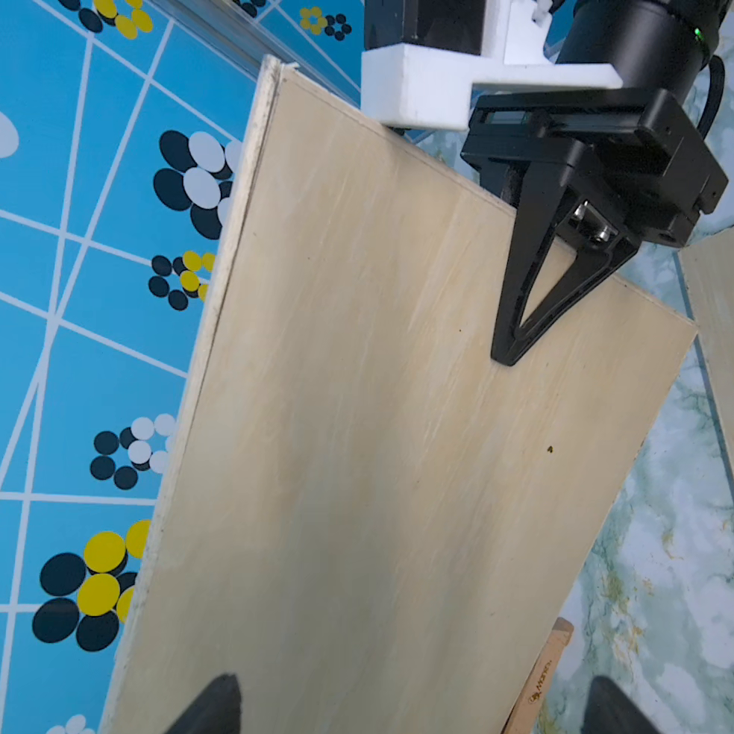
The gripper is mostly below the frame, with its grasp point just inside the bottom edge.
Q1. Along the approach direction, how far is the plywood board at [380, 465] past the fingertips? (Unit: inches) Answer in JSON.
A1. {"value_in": 5.2}

